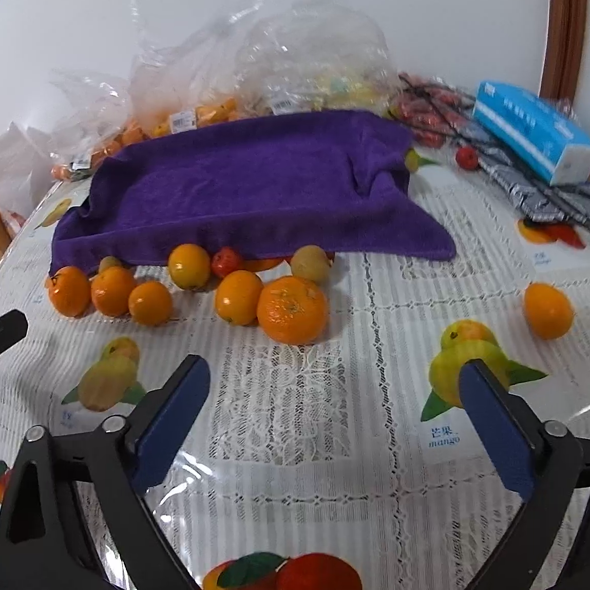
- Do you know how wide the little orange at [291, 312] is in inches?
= 1.6
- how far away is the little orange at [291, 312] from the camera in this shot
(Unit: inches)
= 6.9
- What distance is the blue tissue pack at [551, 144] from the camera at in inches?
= 9.9
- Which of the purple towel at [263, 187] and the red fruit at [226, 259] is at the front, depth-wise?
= red fruit
